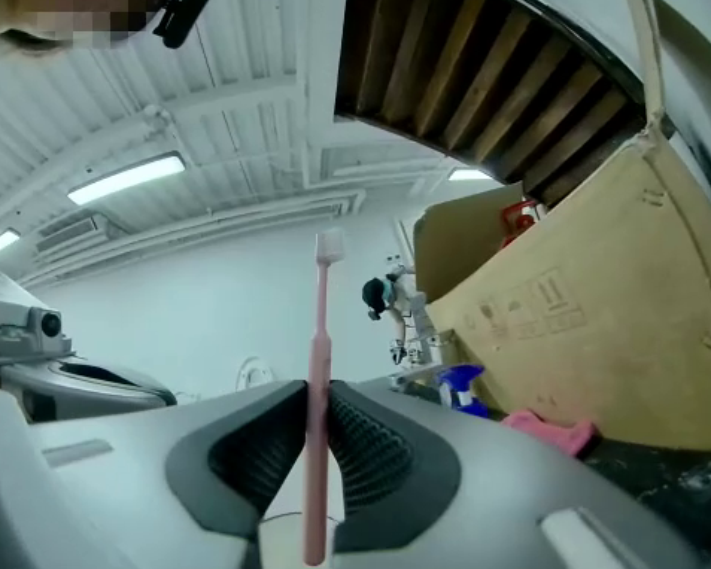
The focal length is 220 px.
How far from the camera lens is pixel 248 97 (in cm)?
115.3

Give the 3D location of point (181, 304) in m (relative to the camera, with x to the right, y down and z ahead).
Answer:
(-2.082, 0.265, 2.233)

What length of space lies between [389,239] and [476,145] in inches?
58.96

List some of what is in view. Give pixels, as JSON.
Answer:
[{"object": "toothbrush", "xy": [316, 391]}]

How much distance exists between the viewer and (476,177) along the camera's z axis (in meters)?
2.712

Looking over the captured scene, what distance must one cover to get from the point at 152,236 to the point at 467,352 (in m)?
2.967

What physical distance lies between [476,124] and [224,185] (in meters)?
2.486

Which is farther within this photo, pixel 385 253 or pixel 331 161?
pixel 385 253

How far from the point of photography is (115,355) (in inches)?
73.62

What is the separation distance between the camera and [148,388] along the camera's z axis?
3.53 inches

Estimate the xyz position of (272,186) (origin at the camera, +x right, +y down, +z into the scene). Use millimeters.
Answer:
(-965, -1161, 2405)

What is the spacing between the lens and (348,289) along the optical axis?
2614mm

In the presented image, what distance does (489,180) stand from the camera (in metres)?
3.295

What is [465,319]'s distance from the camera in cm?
39.7

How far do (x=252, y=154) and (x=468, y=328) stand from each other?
207.0 cm

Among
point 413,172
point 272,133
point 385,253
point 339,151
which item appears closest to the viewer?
point 272,133

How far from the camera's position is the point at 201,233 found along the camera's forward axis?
231.4cm

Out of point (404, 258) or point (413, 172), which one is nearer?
point (413, 172)
